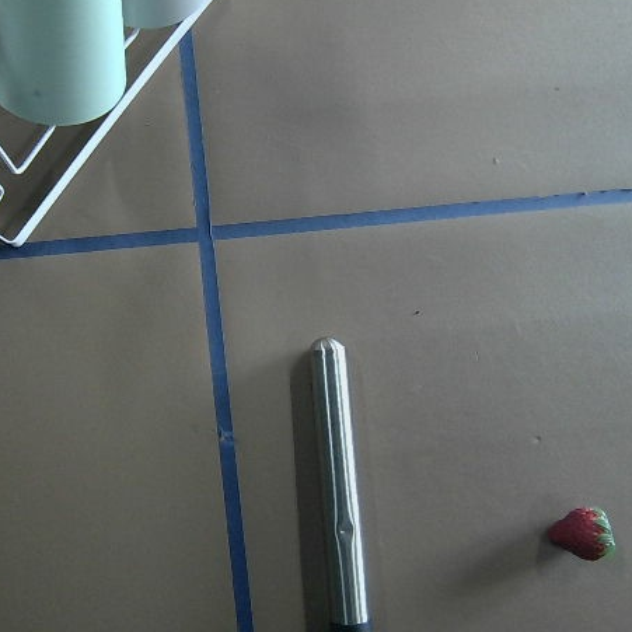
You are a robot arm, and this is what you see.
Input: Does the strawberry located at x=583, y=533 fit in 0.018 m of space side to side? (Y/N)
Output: N
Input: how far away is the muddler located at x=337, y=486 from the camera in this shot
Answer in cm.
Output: approximately 40.4 cm
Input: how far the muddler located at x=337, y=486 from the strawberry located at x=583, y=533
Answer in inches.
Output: approximately 6.1 in
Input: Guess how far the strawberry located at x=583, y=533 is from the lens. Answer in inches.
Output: approximately 15.8 in
